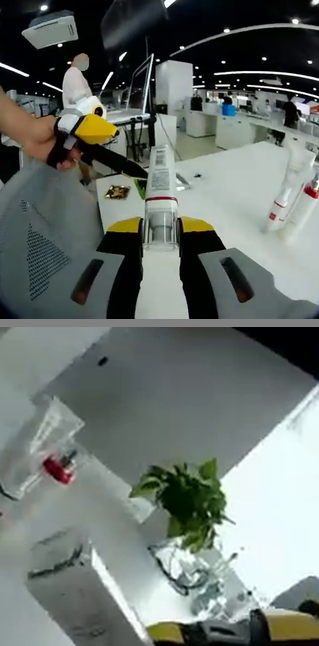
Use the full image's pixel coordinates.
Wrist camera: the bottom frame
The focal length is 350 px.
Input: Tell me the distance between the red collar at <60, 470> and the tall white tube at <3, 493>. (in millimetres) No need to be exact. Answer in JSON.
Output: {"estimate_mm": 80}
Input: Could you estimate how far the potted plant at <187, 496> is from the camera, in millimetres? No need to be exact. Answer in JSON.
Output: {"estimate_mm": 1284}
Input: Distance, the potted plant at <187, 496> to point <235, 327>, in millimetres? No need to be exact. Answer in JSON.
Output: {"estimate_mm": 2771}
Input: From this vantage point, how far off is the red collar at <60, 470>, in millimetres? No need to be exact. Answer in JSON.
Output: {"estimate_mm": 391}
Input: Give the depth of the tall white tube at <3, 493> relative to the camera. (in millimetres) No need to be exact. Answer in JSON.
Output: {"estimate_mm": 331}
